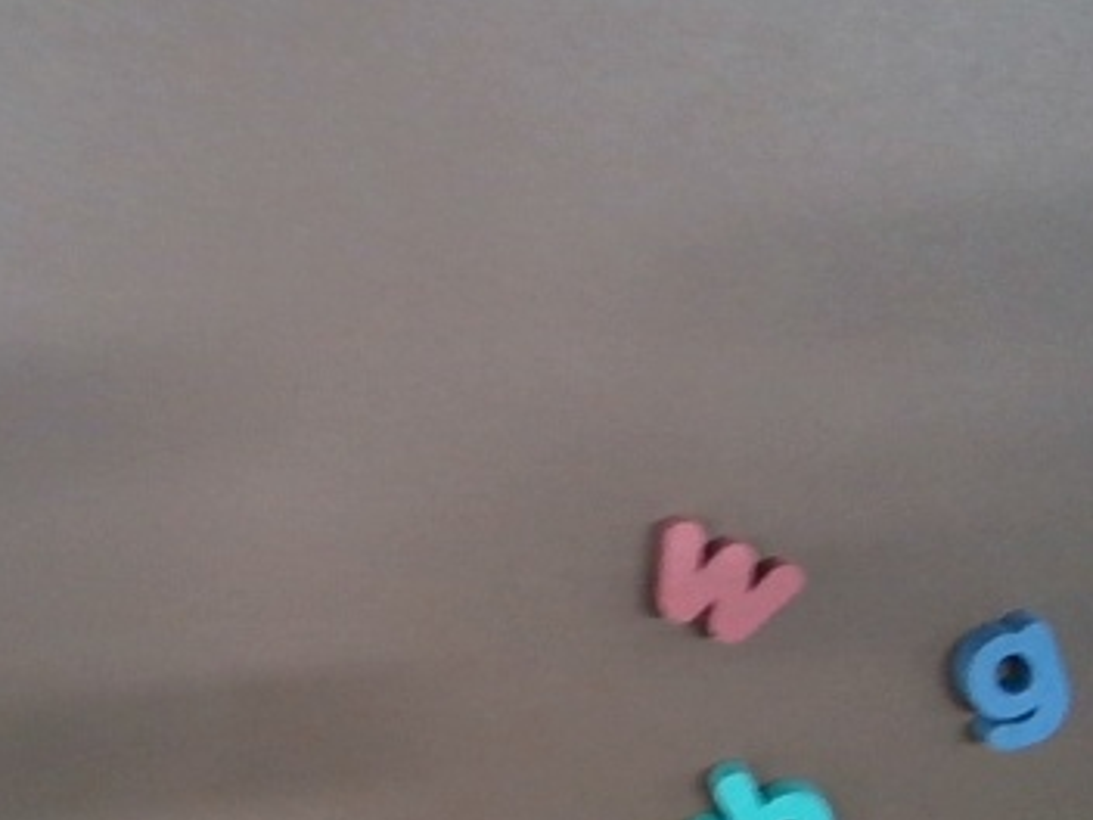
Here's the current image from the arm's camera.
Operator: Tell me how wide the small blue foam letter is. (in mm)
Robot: 27 millimetres
